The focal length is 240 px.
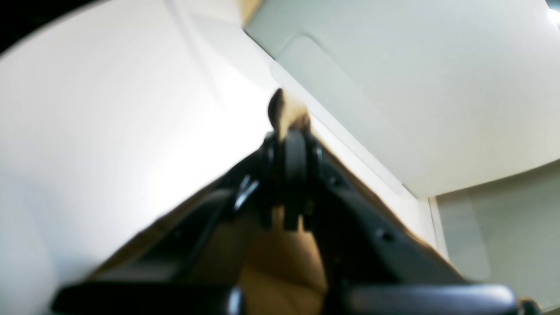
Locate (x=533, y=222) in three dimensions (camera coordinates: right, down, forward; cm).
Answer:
(67.0, 16.8, 62.6)

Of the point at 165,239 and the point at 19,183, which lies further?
the point at 19,183

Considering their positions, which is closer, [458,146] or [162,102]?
[162,102]

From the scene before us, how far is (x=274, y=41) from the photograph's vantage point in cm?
54.7

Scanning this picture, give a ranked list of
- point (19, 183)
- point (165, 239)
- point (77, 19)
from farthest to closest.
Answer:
point (77, 19) > point (19, 183) > point (165, 239)

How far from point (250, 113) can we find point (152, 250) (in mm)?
410

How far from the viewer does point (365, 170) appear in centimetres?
62.8

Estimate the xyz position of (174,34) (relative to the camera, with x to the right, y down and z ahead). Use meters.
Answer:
(-0.199, -0.226, 0.427)

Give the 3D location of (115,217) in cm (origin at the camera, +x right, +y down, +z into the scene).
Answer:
(-18.3, 6.2, 25.5)

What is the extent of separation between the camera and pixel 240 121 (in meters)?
0.428

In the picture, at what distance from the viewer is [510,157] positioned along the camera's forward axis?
58.2 cm

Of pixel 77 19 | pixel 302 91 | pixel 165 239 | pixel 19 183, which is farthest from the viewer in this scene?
pixel 302 91

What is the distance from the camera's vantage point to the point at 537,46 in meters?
0.427

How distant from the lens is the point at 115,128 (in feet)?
0.967

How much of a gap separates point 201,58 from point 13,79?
256 millimetres

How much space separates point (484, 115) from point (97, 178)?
2.373 ft

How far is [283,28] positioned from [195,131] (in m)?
0.322

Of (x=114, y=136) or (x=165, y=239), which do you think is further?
(x=114, y=136)

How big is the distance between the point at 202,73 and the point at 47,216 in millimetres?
302

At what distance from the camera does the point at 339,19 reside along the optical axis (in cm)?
48.2

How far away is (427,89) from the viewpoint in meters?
0.528

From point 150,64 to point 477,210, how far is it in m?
0.952

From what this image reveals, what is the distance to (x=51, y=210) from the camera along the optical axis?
0.741 ft
